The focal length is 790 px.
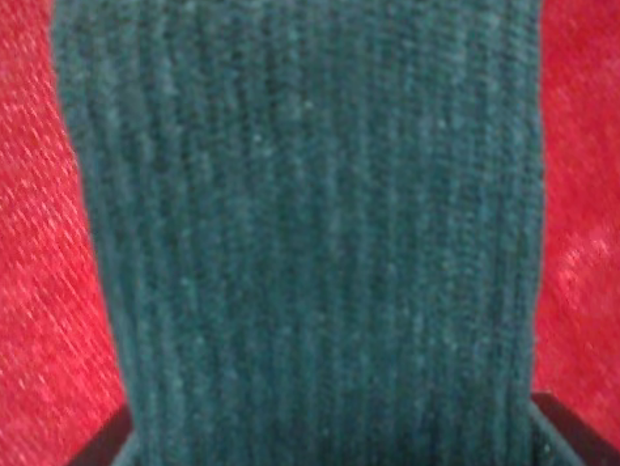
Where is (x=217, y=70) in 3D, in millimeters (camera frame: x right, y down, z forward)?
(-9, -16, 80)

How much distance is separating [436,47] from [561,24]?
17.1 cm

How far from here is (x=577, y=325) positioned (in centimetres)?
24.0

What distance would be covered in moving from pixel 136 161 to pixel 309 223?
0.062 feet

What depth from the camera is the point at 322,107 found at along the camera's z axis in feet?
0.27

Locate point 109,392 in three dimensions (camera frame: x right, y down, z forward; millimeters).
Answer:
(-58, 46, 227)

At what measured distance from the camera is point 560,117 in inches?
9.31

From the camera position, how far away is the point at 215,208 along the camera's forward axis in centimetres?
8.2

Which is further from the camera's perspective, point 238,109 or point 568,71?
point 568,71

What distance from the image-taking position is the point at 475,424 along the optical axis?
90mm

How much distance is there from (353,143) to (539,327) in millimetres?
174

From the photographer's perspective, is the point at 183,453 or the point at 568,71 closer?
the point at 183,453

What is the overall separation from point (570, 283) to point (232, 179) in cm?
18.1

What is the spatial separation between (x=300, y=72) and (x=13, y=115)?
163 millimetres

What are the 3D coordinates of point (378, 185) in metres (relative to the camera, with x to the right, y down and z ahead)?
(0.007, -0.005, 0.083)

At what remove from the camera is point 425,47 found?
8.1cm

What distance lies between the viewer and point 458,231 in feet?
0.28

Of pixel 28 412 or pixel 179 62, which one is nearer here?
pixel 179 62

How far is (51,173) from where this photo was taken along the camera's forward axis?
22.3cm

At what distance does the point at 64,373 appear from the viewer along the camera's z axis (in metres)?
0.23

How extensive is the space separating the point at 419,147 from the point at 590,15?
0.18m
